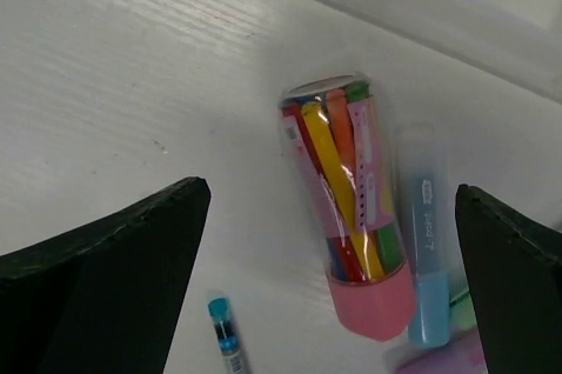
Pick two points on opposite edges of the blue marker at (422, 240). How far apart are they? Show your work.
Physical size: about 12.3 cm
Edge pixels: (418, 123), (427, 347)
Size in pixels = sqrt((427 - 418)^2 + (347 - 123)^2) = 224 px
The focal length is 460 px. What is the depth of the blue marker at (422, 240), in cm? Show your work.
Distance from the camera = focal length * physical size / size in pixels = 460 * 12.3 / 224 = 25.3 cm
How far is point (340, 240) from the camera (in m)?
0.211
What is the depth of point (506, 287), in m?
0.102
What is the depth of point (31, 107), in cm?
21.6
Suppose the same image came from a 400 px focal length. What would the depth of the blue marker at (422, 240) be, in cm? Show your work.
Distance from the camera = focal length * physical size / size in pixels = 400 * 12.3 / 224 = 22.0 cm
